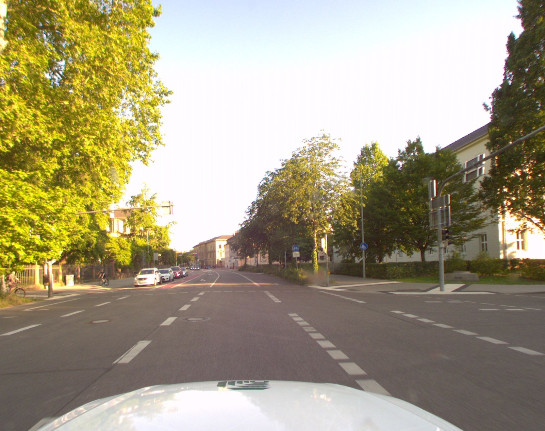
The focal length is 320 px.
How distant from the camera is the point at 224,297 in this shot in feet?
47.5

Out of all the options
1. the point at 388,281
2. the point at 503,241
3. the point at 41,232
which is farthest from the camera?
the point at 503,241

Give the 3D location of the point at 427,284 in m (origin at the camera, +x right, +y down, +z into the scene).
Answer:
(8.91, 4.04, 19.20)

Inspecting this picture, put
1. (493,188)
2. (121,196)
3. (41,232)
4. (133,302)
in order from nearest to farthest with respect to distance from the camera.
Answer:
(133,302)
(41,232)
(493,188)
(121,196)

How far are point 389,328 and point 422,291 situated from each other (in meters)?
10.5

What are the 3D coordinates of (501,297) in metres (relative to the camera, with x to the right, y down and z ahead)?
(9.26, 3.37, 13.72)

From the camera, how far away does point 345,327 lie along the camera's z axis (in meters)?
7.32

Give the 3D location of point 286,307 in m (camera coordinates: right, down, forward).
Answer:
(0.44, 3.13, 10.73)

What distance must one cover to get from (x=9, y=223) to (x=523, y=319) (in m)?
20.6

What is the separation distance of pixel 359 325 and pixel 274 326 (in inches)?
79.6

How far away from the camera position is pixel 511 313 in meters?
8.99

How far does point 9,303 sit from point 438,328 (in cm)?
1870

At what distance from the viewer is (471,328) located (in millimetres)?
7177

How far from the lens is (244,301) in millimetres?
12599

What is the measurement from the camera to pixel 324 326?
7.31 meters

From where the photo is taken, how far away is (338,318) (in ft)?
27.7

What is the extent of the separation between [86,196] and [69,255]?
298 inches

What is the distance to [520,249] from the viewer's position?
32988mm

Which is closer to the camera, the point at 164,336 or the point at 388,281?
the point at 164,336

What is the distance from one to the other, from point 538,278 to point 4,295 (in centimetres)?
2958

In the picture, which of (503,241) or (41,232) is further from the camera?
(503,241)

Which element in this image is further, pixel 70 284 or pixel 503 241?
pixel 503 241

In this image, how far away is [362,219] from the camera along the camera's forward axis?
31533 mm
